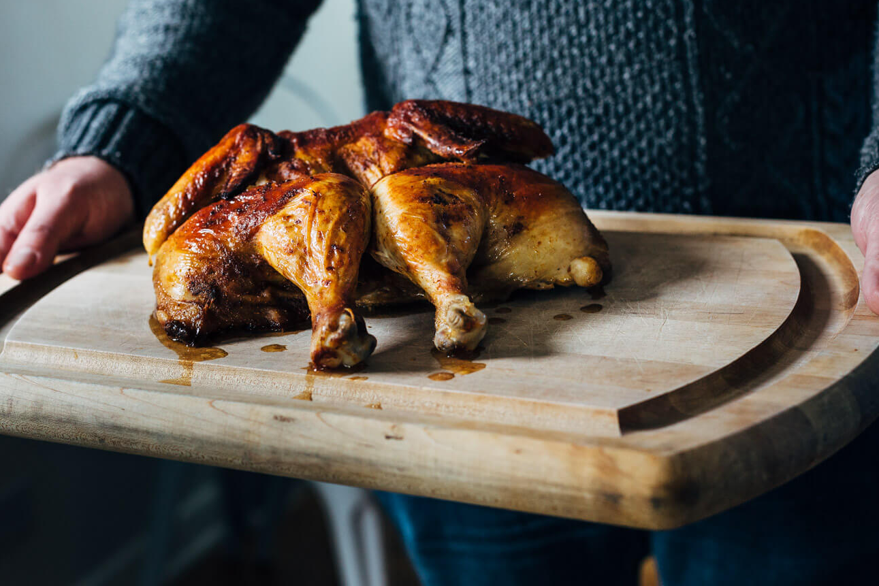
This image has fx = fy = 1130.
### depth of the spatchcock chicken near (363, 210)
662 mm

